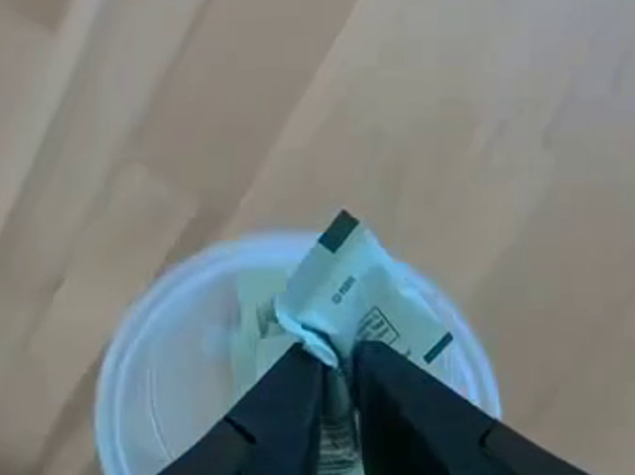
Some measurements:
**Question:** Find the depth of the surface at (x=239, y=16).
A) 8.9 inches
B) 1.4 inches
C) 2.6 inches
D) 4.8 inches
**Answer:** A

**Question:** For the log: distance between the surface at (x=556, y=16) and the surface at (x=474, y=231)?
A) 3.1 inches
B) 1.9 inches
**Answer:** A

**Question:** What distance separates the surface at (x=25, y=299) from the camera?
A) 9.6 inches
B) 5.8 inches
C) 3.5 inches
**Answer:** A

